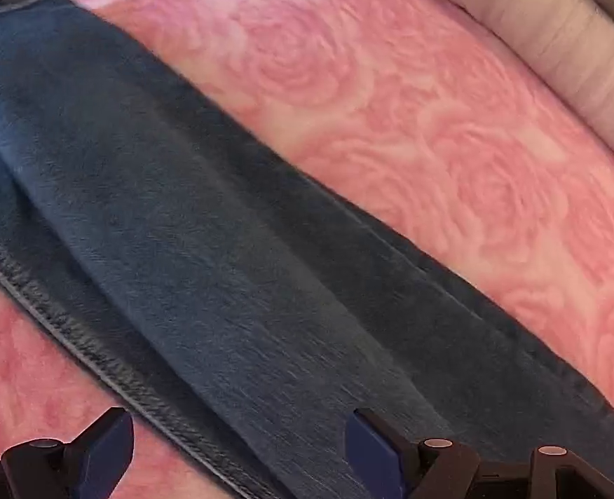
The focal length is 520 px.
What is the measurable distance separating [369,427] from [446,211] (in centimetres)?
25.7

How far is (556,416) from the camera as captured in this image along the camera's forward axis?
0.294m

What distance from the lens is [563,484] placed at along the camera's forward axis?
3.14 inches

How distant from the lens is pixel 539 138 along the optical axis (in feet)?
1.429

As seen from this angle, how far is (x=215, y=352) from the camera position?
23.5cm

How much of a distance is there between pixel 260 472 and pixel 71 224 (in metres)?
0.150

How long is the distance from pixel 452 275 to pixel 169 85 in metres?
0.207

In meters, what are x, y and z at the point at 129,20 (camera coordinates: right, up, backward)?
(-0.123, 0.170, -0.341)

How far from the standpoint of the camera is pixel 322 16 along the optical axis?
0.410 meters

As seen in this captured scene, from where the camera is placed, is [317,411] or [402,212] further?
[402,212]

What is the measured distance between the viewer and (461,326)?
0.293 metres

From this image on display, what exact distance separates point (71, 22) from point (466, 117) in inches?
12.05

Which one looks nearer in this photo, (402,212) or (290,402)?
(290,402)

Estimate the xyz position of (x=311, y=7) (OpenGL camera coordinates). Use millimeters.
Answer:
(10, 206, -412)

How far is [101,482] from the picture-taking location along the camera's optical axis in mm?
92

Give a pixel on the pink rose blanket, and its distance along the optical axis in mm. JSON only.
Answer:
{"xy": [411, 102], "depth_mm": 391}

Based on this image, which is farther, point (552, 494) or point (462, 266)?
point (462, 266)

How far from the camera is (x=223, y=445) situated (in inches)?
8.81

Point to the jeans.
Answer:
[208,256]
